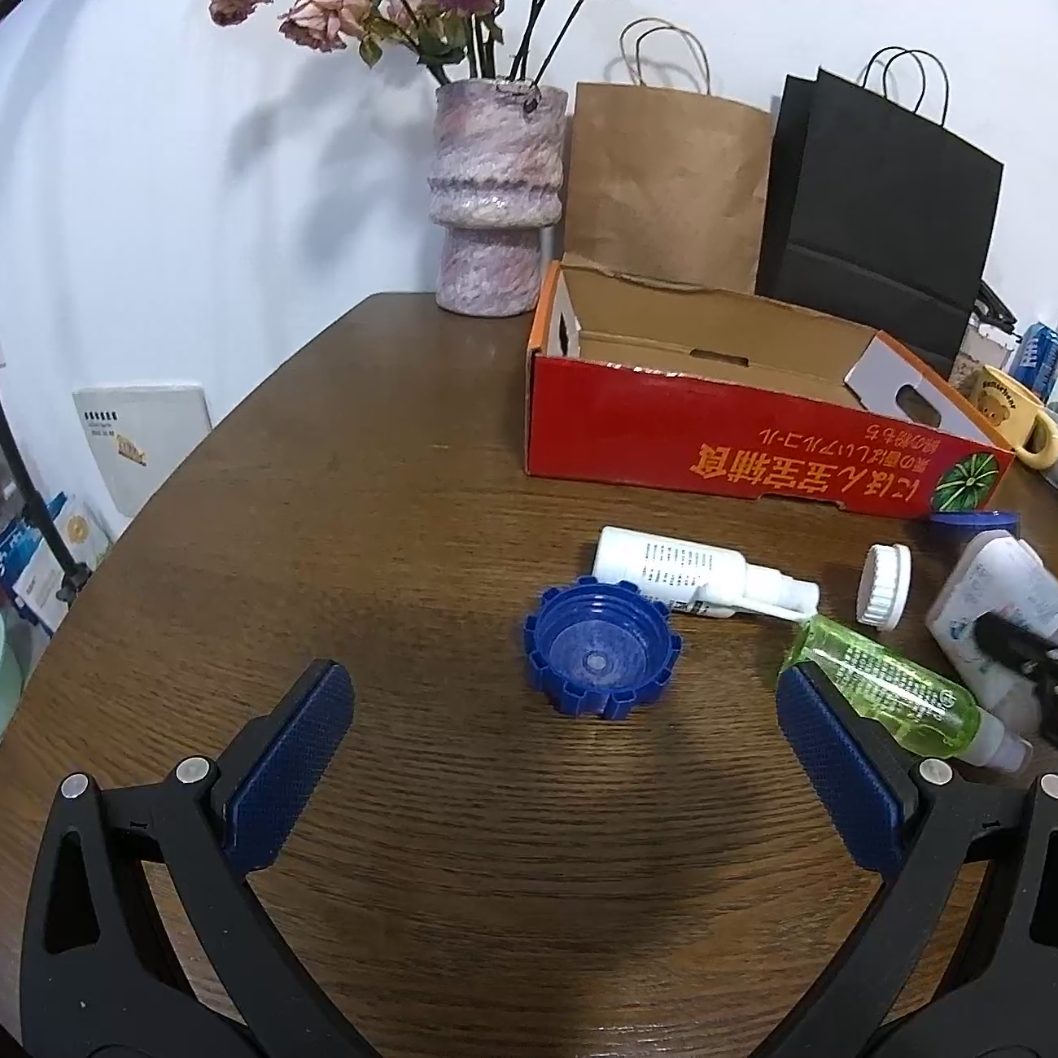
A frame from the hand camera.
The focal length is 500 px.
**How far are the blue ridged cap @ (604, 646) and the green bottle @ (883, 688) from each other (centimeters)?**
Roughly 10.5 centimeters in a straight line.

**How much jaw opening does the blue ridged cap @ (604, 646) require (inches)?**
Around 2.1 inches across.

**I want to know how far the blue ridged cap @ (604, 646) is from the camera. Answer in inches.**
Close to 6.8 inches.

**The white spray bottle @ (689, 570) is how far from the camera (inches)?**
Its depth is about 7.4 inches.

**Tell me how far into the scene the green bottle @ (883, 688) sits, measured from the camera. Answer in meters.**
I'd estimate 0.146 meters.

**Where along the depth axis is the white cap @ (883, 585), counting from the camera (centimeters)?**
Looks like 18.4 centimeters.

